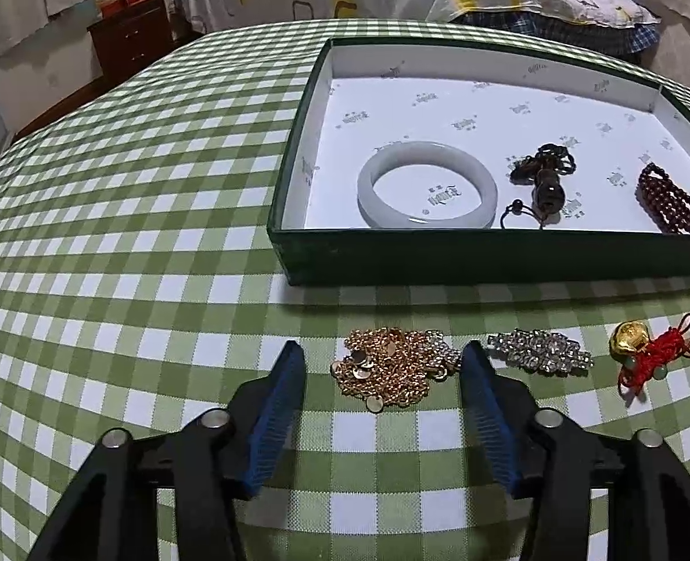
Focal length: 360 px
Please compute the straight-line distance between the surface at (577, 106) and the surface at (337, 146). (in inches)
About 8.3 inches

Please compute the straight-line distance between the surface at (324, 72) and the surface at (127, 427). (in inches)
About 9.5 inches

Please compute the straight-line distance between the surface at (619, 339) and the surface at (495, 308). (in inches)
About 2.3 inches

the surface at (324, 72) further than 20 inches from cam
No

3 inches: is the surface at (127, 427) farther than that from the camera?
Yes

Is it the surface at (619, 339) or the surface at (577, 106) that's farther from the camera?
The surface at (577, 106)

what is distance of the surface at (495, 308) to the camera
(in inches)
About 5.3 inches

